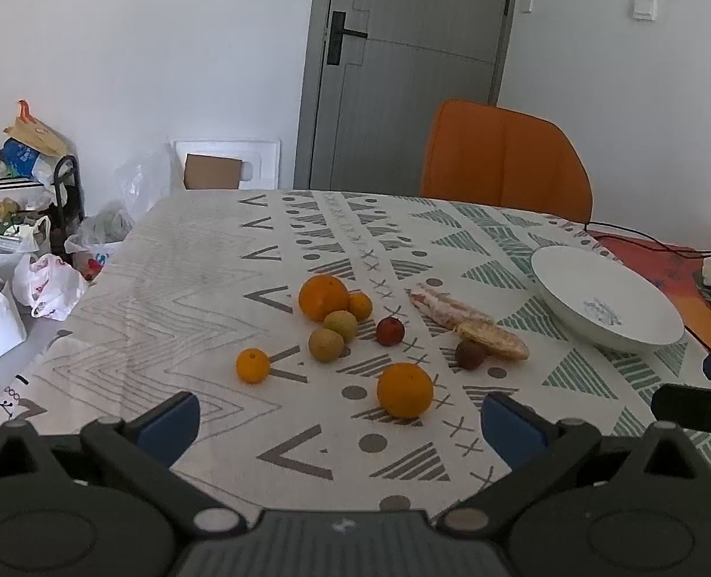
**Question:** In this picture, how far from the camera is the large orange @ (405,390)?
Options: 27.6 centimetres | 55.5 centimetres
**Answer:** 27.6 centimetres

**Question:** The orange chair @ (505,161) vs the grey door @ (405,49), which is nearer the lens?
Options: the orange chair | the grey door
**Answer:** the orange chair

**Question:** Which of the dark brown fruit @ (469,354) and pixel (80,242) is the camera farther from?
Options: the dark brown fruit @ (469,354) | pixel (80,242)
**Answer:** pixel (80,242)

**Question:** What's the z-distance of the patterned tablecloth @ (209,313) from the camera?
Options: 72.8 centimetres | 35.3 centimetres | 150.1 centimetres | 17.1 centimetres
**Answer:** 35.3 centimetres

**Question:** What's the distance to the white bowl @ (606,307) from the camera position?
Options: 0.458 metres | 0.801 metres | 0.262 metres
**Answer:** 0.458 metres

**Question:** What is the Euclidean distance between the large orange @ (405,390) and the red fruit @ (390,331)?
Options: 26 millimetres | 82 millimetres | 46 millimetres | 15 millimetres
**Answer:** 82 millimetres

